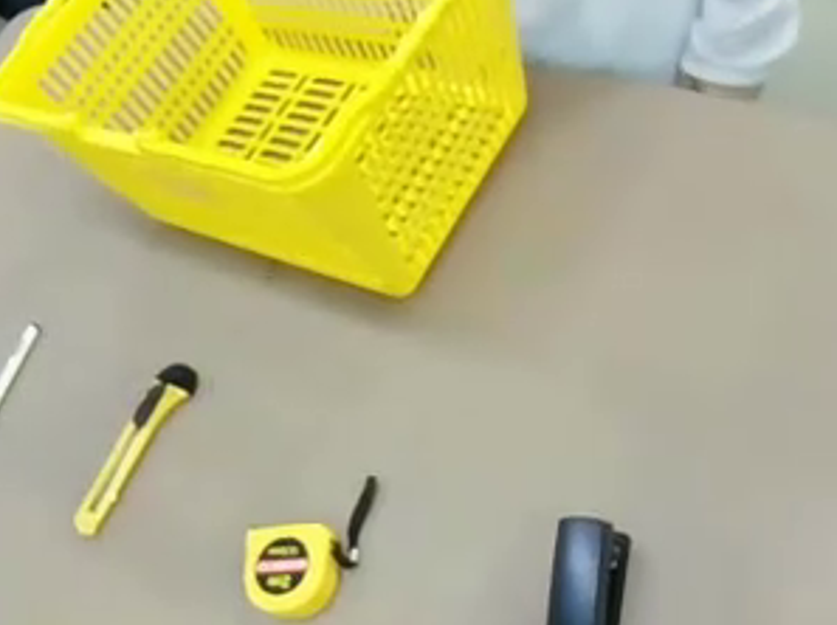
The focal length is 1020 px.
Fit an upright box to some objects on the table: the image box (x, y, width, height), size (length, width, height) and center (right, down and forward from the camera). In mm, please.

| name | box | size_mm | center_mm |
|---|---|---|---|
| yellow tape measure | [245, 476, 133, 143] | [98, 65, 24] | [-61, 153, 618] |

